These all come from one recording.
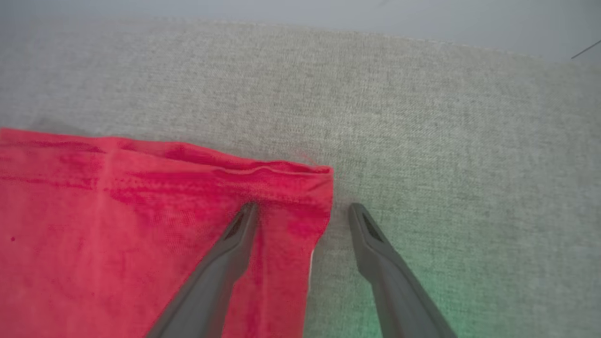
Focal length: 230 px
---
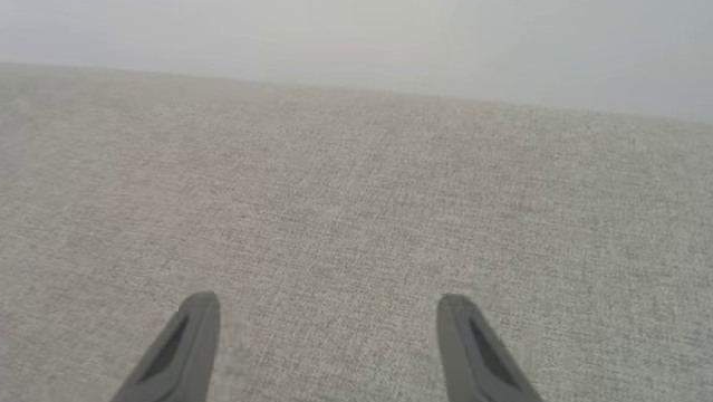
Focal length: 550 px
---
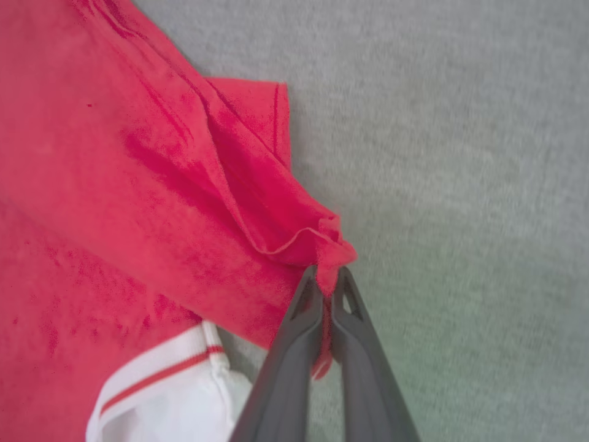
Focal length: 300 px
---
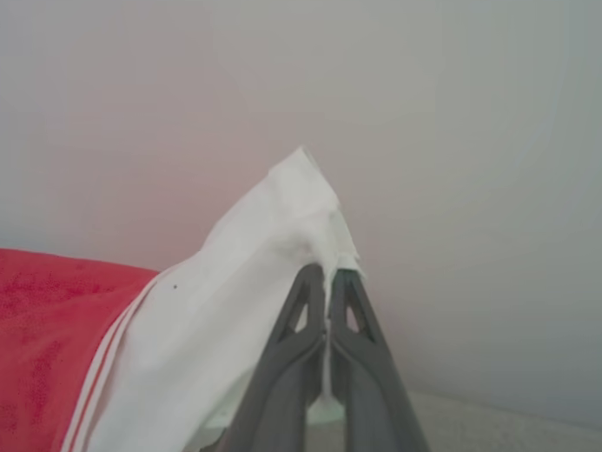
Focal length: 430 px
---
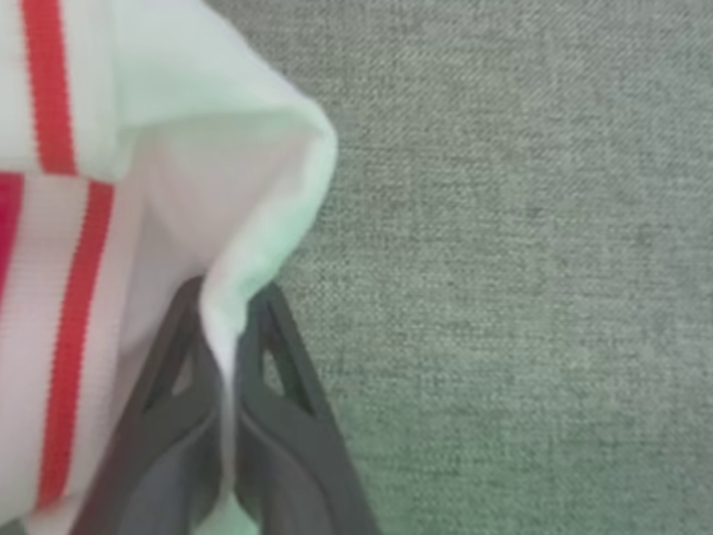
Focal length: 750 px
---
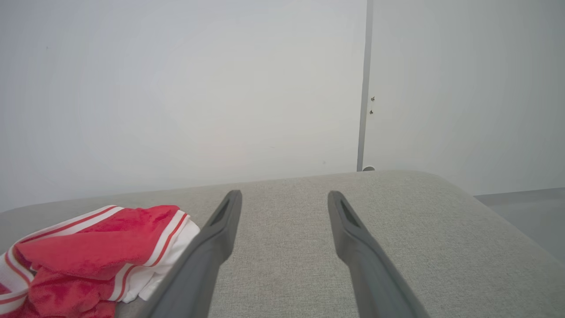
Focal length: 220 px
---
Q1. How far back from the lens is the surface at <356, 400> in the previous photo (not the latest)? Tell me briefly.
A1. Estimated at 12.0 centimeters.

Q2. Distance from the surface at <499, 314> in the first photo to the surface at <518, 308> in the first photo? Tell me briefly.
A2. They're about 1.0 centimeters apart.

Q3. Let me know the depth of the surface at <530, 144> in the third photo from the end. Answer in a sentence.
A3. The camera is 26.2 centimeters from the surface at <530, 144> in the third photo from the end.

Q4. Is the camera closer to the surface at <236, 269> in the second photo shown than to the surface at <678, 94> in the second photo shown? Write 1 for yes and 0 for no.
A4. 1

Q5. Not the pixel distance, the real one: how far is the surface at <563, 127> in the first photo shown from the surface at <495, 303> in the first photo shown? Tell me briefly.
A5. That's roughly 9.5 centimeters.

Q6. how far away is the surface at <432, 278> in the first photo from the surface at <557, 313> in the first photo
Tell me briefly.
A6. 5.9 centimeters

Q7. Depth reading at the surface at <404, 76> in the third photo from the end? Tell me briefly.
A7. 25.5 centimeters or so.

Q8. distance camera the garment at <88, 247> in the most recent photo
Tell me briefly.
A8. I'd say 20.6 centimeters.

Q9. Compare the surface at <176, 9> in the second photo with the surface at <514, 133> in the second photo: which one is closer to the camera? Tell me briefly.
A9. Going with the surface at <514, 133> in the second photo.

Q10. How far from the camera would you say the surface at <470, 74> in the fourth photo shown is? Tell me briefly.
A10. Roughly 24.3 centimeters.

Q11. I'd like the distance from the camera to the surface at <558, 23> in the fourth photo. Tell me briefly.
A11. Roughly 21.2 centimeters from the viewpoint.

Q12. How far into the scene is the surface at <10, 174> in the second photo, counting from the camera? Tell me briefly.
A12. Somewhere near 24.4 centimeters.

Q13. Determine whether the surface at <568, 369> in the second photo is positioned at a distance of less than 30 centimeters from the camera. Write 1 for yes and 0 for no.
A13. 1

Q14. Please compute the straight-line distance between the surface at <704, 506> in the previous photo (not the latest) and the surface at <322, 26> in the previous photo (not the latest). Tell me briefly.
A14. My estimate is 9.5 centimeters.

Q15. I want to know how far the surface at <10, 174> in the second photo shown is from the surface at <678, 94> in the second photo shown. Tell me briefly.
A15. About 44.8 centimeters apart.

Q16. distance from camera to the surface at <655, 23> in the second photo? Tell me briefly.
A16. That's 40.8 centimeters.

